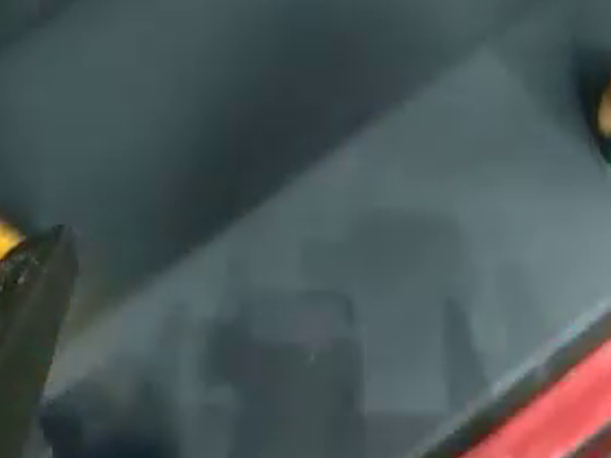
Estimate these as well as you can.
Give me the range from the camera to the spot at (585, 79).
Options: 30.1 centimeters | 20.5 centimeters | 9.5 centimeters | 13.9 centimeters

30.1 centimeters

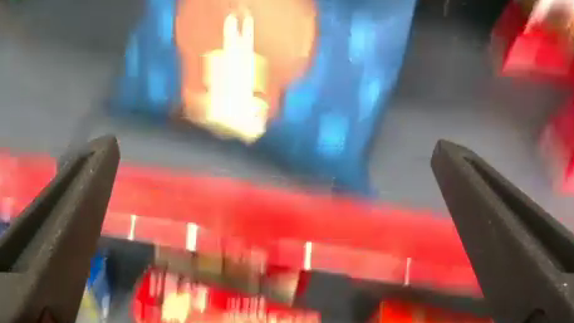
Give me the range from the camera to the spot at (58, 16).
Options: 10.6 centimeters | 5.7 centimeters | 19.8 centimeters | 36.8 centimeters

36.8 centimeters

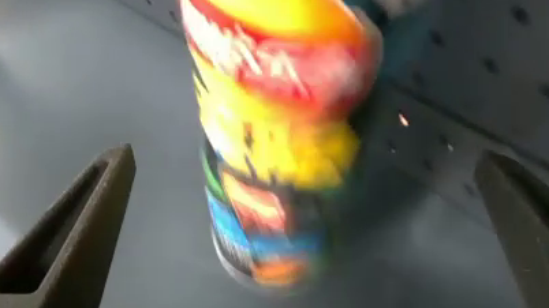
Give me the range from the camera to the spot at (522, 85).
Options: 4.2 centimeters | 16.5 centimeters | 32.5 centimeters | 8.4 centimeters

16.5 centimeters

